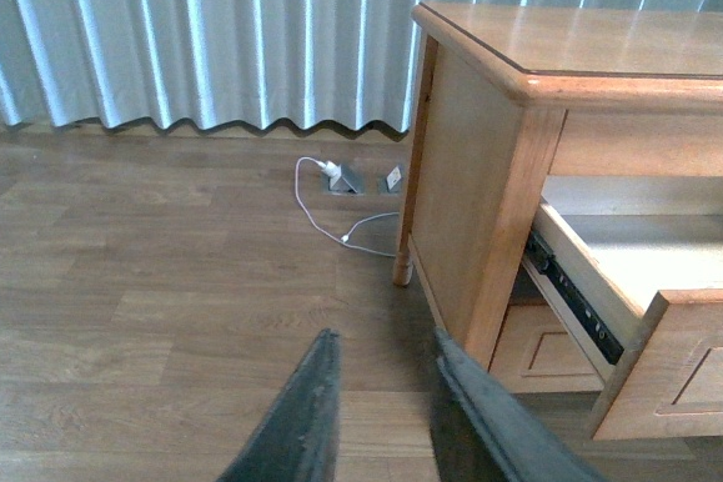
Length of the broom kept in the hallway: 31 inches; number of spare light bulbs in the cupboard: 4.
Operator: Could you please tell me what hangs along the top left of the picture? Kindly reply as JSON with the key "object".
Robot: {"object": "curtain"}
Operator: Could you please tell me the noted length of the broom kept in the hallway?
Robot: The broom kept in the hallway is noted as 31 inches long.
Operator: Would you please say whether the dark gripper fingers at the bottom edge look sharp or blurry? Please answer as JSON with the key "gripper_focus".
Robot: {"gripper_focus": "blurry"}
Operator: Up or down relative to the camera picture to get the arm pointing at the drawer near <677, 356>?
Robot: Down.
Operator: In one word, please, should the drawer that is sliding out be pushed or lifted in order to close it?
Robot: Pushed
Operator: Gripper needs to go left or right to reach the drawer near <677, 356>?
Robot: Right.
